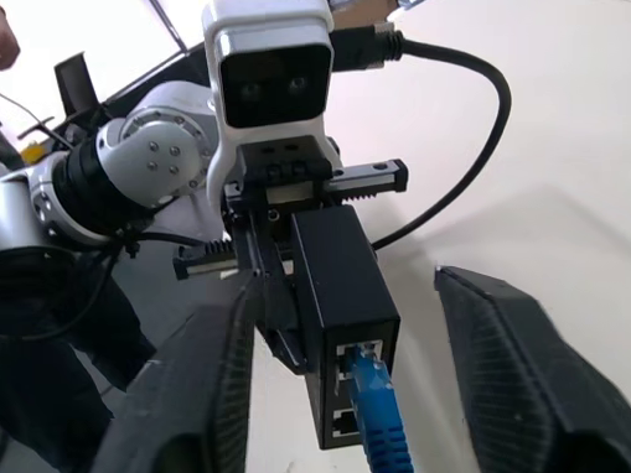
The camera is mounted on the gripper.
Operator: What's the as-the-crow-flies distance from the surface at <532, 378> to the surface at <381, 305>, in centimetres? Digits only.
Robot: 6.4
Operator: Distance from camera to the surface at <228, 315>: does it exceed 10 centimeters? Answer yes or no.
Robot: no
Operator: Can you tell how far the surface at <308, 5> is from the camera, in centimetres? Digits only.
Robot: 16.7
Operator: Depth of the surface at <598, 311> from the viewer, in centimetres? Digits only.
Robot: 21.9
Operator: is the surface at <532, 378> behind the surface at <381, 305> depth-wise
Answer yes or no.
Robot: no
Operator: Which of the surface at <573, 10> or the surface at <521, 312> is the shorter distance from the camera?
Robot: surface at <521, 312>
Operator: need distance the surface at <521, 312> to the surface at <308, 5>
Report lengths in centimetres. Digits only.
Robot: 13.4
